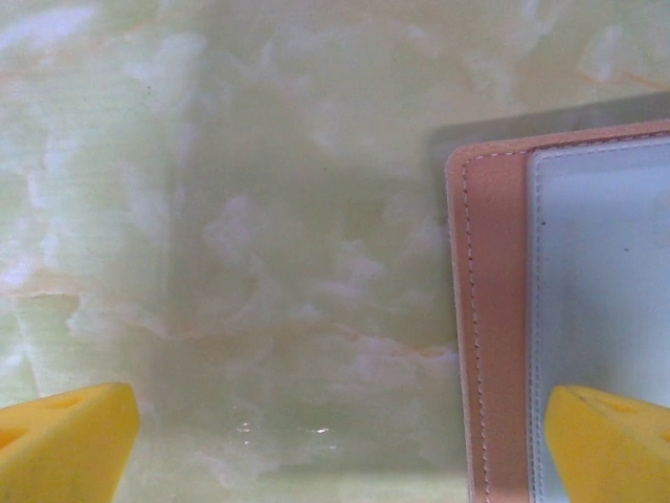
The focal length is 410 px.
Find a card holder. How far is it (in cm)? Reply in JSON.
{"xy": [494, 217], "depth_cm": 8.8}
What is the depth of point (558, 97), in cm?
9.3
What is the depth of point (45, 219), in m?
0.098
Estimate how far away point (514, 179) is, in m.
0.086
